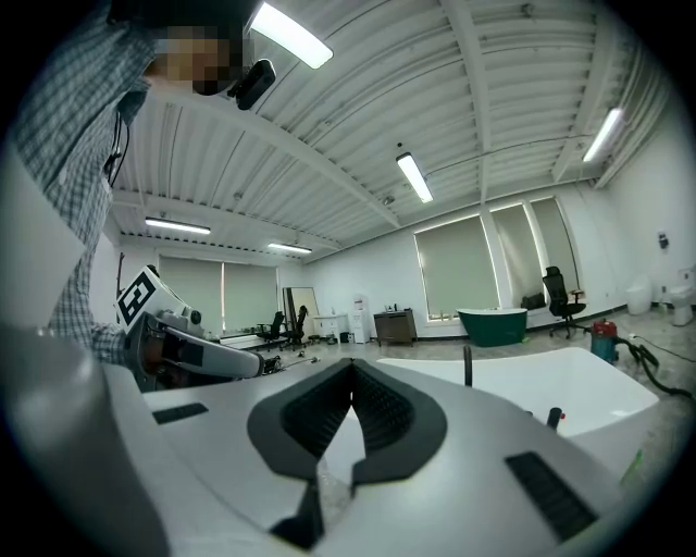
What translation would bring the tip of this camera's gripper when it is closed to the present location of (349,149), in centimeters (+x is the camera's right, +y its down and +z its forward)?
(-1.5, -170.5, 171.8)

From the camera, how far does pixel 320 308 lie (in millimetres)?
5582

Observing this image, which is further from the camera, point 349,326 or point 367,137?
point 349,326

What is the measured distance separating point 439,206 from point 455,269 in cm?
149.3

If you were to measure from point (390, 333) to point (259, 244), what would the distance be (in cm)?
427.8

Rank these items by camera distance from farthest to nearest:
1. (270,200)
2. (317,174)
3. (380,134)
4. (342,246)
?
1. (342,246)
2. (270,200)
3. (317,174)
4. (380,134)

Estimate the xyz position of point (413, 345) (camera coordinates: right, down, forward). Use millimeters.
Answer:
(1410, 1568, 3397)

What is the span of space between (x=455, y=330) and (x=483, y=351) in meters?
1.017

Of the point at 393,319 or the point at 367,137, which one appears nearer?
the point at 367,137

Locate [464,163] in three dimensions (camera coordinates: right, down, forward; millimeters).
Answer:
(1879, -1859, 2062)

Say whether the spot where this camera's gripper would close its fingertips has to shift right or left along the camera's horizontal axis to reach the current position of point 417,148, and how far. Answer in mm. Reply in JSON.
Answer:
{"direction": "right", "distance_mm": 916}

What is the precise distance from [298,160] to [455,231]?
3.563m

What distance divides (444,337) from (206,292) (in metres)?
6.266

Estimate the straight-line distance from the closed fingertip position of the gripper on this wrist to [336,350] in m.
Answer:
4.094

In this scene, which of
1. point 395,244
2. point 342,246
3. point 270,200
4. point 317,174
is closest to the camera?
point 317,174

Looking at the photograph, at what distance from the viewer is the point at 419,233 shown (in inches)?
154.76

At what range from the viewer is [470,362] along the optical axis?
41.9 centimetres

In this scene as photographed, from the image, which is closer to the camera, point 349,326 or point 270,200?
point 270,200

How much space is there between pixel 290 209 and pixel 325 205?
69.1 centimetres

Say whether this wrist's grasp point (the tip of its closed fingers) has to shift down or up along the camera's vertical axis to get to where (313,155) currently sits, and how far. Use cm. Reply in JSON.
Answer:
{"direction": "up", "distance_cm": 155.6}

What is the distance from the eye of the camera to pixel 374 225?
417.7 cm

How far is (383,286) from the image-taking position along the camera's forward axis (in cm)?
432.7

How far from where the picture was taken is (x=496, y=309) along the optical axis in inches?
110.75

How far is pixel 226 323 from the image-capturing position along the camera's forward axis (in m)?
3.920

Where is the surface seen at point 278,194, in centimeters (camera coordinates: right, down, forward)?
(-122.9, -139.2, 247.9)

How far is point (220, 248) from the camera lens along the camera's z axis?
3954 millimetres

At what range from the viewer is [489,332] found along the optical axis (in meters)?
2.260
